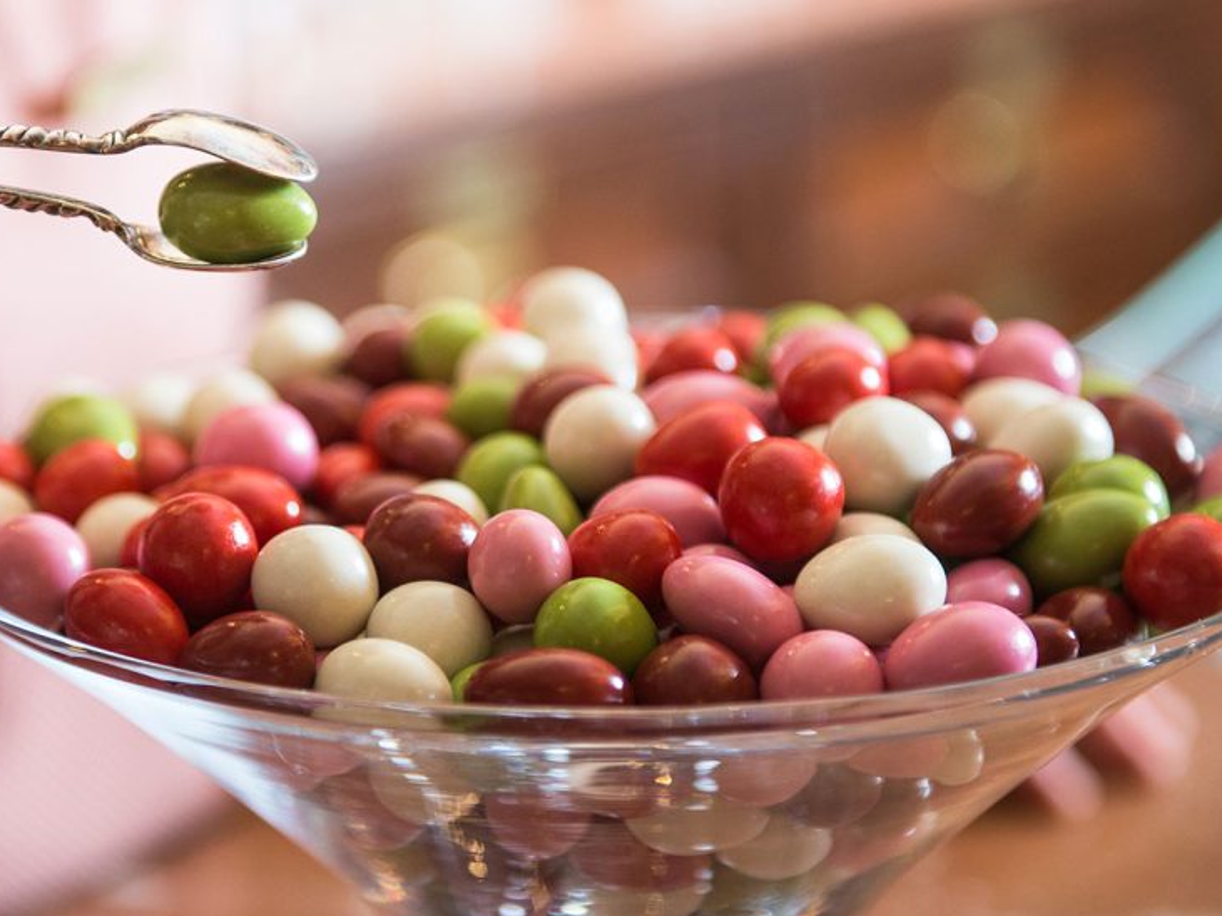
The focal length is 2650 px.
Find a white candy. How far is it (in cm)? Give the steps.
Pixel: (870, 587)
Opposite edges: (793, 595), (943, 577)
Span in the image = sqrt((943 - 793)^2 + (595 - 577)^2) = 151 px
Physical span: about 2.0 cm
Depth = focal length * physical span / span in the image = 2650 * 2.0 / 151 = 35.1 cm
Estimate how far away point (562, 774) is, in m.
0.319
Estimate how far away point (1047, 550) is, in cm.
36.2
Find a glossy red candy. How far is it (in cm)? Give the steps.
Pixel: (547, 681)
Opposite edges: (467, 681), (626, 681)
Span in the image = 626 - 467 = 159 px
Physical span: about 2.0 cm
Depth = focal length * physical span / span in the image = 2650 * 2.0 / 159 = 33.3 cm
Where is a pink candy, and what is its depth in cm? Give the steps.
Pixel: (960, 647)
Opposite edges: (883, 662), (1032, 634)
Span in the image = sqrt((1032 - 883)^2 + (662 - 634)^2) = 152 px
Physical span: about 1.9 cm
Depth = focal length * physical span / span in the image = 2650 * 1.9 / 152 = 33.1 cm
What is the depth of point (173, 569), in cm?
36.4
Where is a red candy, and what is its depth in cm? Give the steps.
Pixel: (198, 554)
Opposite edges: (176, 497), (224, 612)
Span in the image = sqrt((224 - 176)^2 + (612 - 497)^2) = 125 px
Physical span: about 1.7 cm
Depth = focal length * physical span / span in the image = 2650 * 1.7 / 125 = 36.0 cm
